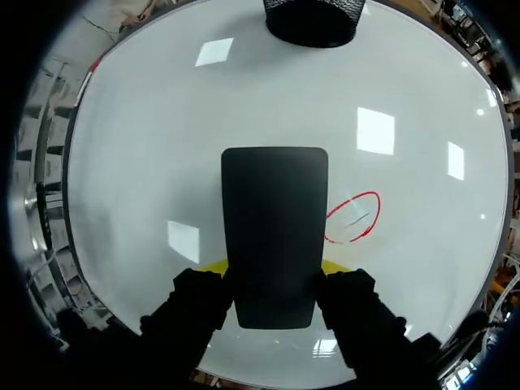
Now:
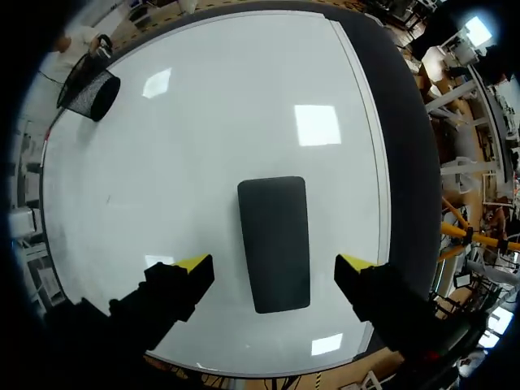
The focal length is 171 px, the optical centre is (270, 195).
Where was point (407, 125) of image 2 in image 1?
out of view
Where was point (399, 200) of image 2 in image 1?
out of view
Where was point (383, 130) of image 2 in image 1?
out of view
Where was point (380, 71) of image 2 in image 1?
out of view
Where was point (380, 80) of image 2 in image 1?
out of view
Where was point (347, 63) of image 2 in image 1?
out of view
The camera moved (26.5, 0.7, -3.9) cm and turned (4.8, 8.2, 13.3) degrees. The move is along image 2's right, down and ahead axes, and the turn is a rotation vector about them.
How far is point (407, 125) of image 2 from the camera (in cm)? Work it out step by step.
Match in image 1: out of view, so can't triangulate
Depth by eye ≈ 15.8 cm
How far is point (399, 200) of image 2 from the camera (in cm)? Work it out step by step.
Match in image 1: out of view, so can't triangulate
Depth by eye ≈ 16.0 cm
